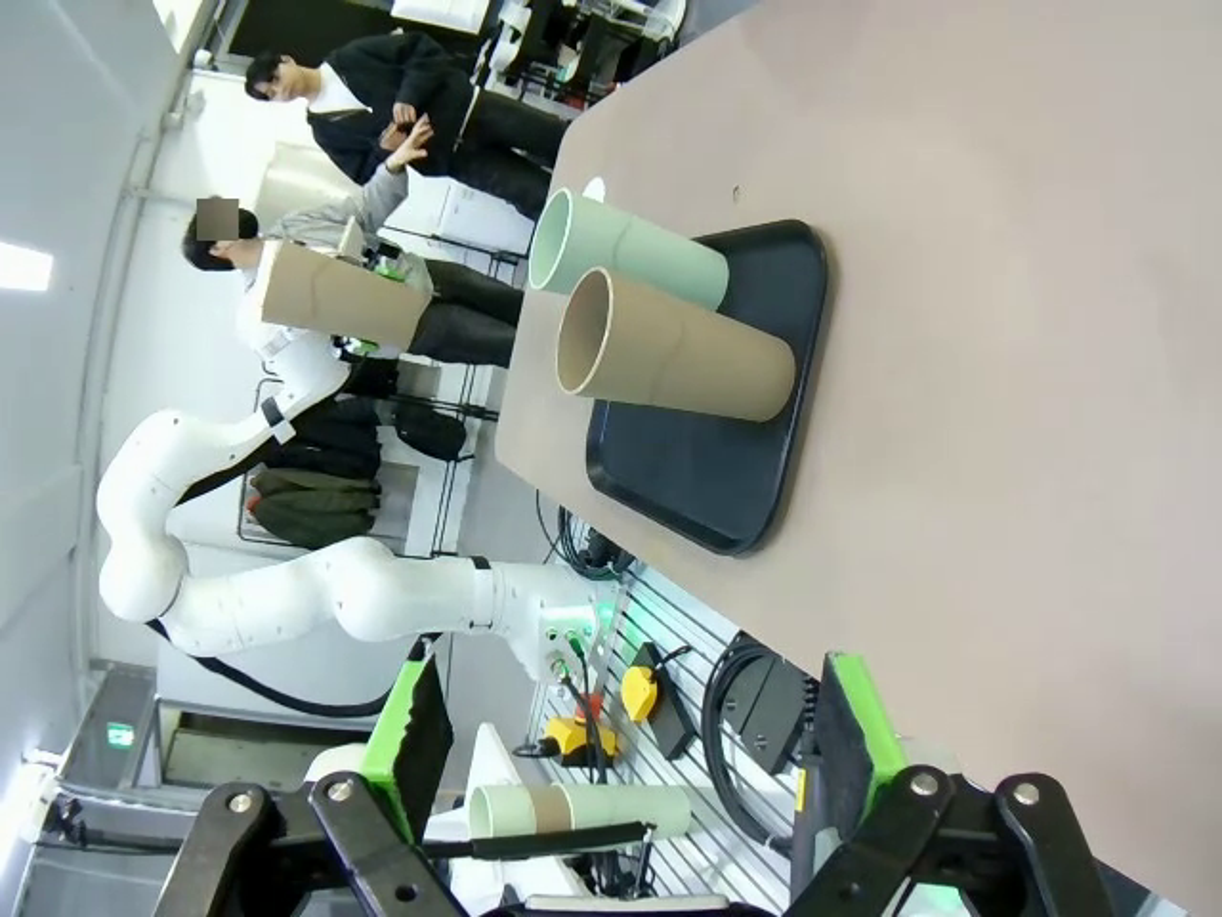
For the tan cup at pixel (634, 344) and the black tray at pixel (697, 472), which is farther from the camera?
the black tray
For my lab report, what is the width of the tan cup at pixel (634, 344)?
7.0 centimetres
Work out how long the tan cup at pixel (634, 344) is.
17.2 centimetres
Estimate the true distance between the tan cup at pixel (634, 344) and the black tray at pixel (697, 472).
19.4 centimetres
